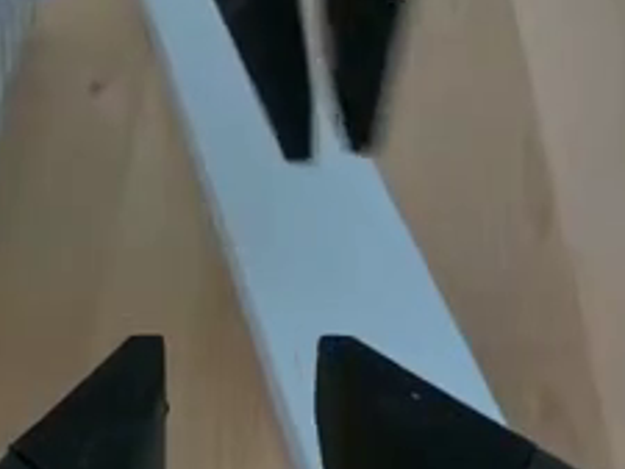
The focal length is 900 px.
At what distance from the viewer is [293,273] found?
0.245m

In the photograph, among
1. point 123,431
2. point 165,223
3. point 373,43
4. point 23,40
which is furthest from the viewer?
point 23,40

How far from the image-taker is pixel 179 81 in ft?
0.951

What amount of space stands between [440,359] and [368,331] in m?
0.019

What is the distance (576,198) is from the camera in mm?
284

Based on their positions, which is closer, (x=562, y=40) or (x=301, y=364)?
(x=301, y=364)

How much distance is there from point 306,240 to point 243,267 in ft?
0.071

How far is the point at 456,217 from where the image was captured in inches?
10.62

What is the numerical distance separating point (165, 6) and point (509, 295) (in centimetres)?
15.6

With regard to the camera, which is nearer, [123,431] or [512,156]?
[123,431]

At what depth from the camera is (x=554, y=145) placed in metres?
0.301

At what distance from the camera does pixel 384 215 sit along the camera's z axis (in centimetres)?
26.6

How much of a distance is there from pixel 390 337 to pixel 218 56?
4.78 inches

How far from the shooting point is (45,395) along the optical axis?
0.208 m

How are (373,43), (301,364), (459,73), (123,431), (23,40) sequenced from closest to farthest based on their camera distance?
1. (123,431)
2. (373,43)
3. (301,364)
4. (23,40)
5. (459,73)

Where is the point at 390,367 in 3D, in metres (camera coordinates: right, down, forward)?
(0.008, 0.014, 0.099)

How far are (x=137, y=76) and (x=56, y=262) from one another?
82mm

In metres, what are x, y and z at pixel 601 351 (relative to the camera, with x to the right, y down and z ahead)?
(0.071, 0.029, 0.240)

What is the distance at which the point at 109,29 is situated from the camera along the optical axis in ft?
0.993

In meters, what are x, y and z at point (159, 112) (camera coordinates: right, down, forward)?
(-0.049, -0.039, 0.280)

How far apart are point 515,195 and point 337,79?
4.17 inches

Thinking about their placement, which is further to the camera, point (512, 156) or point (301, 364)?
point (512, 156)

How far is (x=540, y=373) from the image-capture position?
232 millimetres
